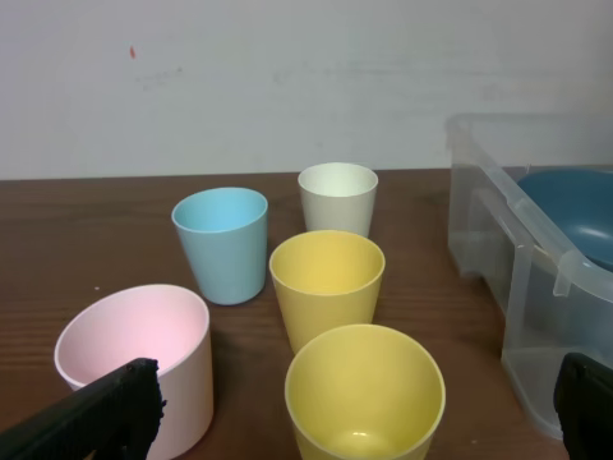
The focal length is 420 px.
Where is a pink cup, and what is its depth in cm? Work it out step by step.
Pixel: (147, 321)
Endpoints: (94, 304), (212, 413)
Span in the image = √((212 − 94)² + (413 − 304)²) = 161 px
Physical span ≈ 9.6 cm
Distance = focal length × physical span / span in the image = 420 × 9.6 / 161 = 25.0 cm
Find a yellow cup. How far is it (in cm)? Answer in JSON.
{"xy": [326, 263], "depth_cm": 31.8}
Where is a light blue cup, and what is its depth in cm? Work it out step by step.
Pixel: (221, 216)
Endpoints: (220, 188), (220, 303)
Span in the image = 303 − 188 = 115 px
Physical span ≈ 9.9 cm
Distance = focal length × physical span / span in the image = 420 × 9.9 / 115 = 36.2 cm
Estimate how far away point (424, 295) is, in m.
0.377
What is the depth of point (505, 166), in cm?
40.9
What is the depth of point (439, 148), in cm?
60.3
